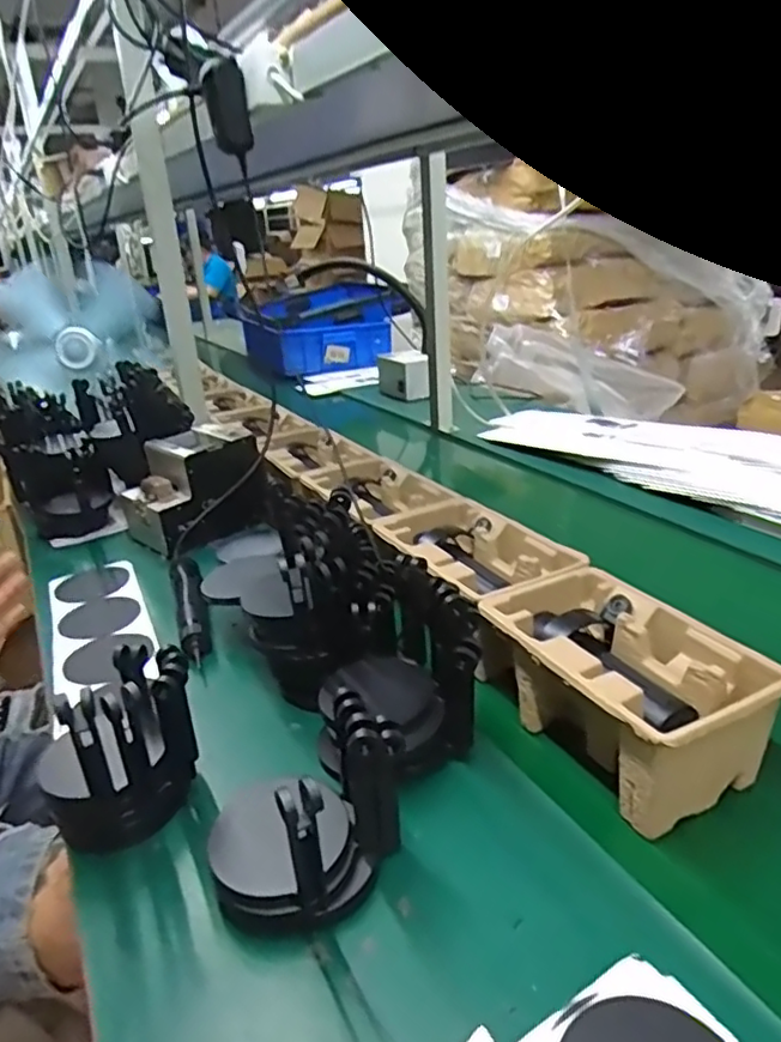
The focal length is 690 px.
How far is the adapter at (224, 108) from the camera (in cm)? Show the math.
Edges: (223, 57), (239, 159)
Physical size across the view ≈ 10.1 cm
Size in the image = √((239 - 223)² + (159 - 57)²) = 103 px
Distance from the camera = focal length × physical size / size in the image = 690 × 10.1 / 103 = 67.7 cm
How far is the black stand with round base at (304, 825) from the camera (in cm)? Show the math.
Edges: (399, 731), (231, 923)
Physical size across the view ≈ 18.0 cm
Size in the image = √((399 - 231)² + (923 - 731)²) = 255 px
Distance from the camera = focal length × physical size / size in the image = 690 × 18.0 / 255 = 48.7 cm
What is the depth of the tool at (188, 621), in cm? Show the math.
Edges: (185, 556), (200, 672)
Physical size across the view ≈ 14.5 cm
Size in the image = √((200 - 185)² + (672 - 556)²) = 117 px
Distance from the camera = focal length × physical size / size in the image = 690 × 14.5 / 117 = 85.5 cm
